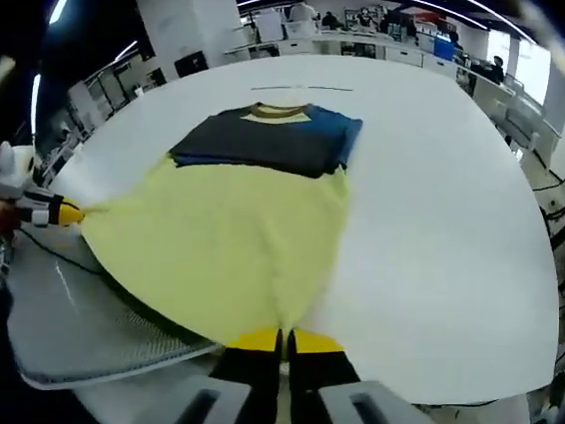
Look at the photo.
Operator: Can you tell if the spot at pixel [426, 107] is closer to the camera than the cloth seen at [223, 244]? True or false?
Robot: False.
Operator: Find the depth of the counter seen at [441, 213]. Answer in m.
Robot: Roughly 0.198 m from the viewpoint.
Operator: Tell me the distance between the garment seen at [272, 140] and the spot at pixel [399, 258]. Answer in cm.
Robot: About 24.5 cm apart.
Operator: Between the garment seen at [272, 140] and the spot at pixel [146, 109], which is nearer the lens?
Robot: The garment seen at [272, 140] sits closer.
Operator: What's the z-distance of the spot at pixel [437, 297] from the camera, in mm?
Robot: 146 mm from the camera.
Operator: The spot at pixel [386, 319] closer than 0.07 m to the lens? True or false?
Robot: False.
